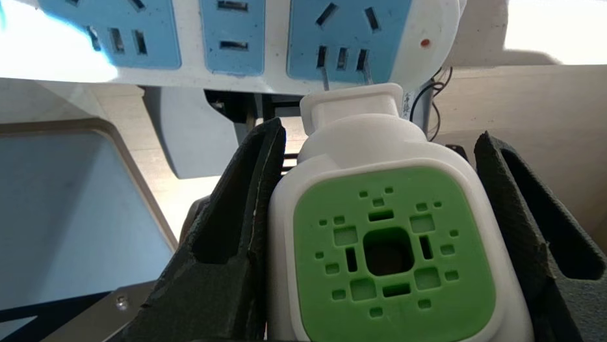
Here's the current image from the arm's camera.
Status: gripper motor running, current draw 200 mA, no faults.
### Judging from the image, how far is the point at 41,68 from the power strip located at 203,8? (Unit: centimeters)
6 centimetres

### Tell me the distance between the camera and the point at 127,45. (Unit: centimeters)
13 centimetres

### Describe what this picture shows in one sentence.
A gripper with black fingers holds a white and green plug with metal prongs close to a power strip with blue socket panels.

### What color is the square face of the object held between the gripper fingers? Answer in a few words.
Green

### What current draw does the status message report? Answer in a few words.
200 mA

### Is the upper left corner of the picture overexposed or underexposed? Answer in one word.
Overexposed

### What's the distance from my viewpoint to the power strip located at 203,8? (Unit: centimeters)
12 centimetres

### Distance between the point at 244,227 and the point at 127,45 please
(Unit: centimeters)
7 centimetres

